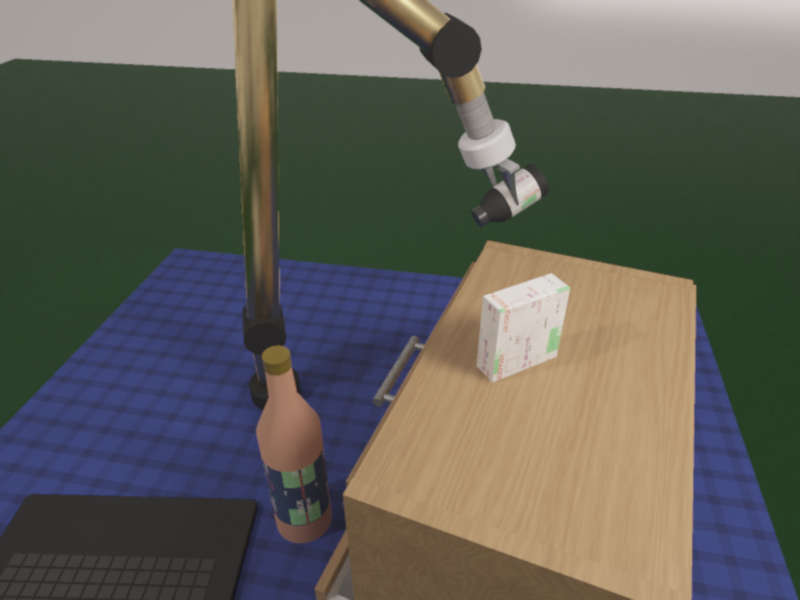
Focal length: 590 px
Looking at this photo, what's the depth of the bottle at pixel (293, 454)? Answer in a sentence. It's about 68.4 cm away.
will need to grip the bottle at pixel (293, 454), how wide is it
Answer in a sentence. It measures about 7.1 cm.
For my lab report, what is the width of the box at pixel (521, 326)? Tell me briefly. roughly 8.4 cm
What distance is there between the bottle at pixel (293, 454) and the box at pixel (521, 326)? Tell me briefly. roughly 31.7 cm
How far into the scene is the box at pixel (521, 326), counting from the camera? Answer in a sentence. The depth is 53.3 cm.
